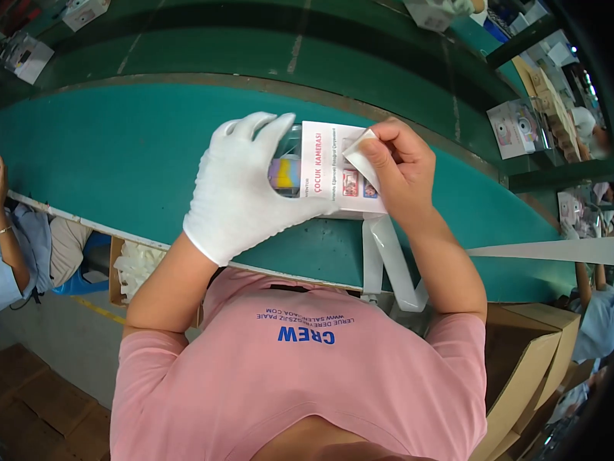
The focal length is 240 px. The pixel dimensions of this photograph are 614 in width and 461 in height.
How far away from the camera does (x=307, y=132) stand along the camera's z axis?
0.236 m

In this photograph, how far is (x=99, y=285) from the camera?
703mm

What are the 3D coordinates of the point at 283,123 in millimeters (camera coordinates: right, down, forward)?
(-21, -105, 214)

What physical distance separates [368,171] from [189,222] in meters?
0.180

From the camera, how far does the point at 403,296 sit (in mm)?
362

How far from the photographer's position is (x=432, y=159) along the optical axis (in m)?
0.192

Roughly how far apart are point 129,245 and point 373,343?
32.05 inches

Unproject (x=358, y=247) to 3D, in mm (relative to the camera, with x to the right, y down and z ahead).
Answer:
(88, 29, 397)

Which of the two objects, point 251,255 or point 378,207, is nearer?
point 378,207

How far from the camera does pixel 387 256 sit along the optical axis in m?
0.344

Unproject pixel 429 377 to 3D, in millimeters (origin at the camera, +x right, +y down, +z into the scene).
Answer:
(138, 156, 193)

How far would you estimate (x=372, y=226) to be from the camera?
32.7 centimetres

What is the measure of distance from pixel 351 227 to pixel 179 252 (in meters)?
0.272

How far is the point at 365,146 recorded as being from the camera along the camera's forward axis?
18.9 centimetres

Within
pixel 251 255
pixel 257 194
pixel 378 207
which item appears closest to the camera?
pixel 257 194

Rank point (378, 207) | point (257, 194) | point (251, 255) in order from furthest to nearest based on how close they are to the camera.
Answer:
point (251, 255) > point (378, 207) > point (257, 194)

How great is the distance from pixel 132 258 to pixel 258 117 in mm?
767

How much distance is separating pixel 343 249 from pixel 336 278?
0.052 metres

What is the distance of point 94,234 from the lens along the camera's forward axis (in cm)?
58.1

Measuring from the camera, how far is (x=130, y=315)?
242 mm

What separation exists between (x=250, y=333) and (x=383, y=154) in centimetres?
21.6
